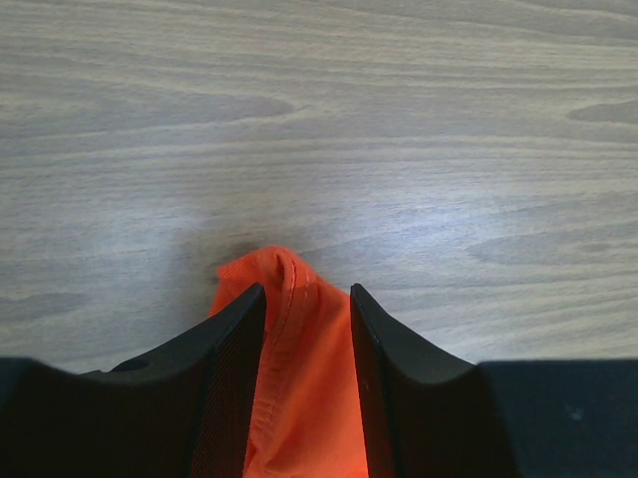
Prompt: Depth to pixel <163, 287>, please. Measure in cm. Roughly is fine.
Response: 16 cm

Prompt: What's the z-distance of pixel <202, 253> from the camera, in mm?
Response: 164 mm

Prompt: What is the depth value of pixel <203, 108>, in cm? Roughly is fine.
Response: 16 cm

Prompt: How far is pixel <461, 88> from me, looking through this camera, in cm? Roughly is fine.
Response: 19 cm

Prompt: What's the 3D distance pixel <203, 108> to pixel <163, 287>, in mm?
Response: 76 mm

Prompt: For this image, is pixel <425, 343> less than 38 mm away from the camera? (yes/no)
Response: no

